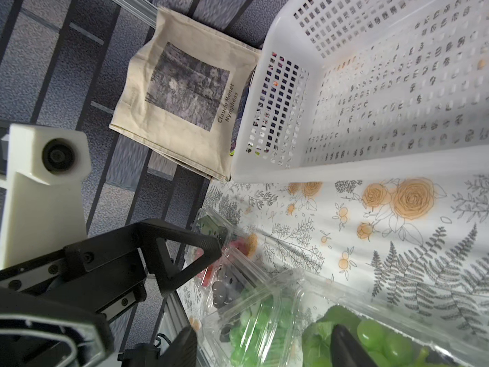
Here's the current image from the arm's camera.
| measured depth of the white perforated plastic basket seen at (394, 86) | 27.6 cm. |
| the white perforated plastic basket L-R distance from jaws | Right 15.7 cm. |
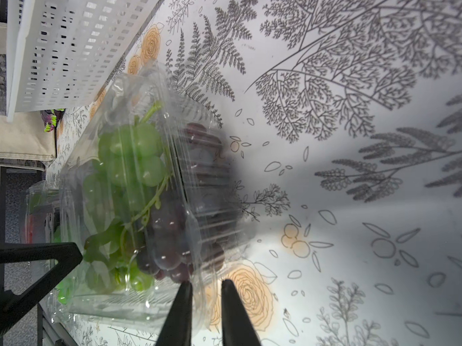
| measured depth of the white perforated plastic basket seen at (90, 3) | 19.5 cm. |
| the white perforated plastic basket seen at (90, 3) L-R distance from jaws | Left 10.0 cm. |
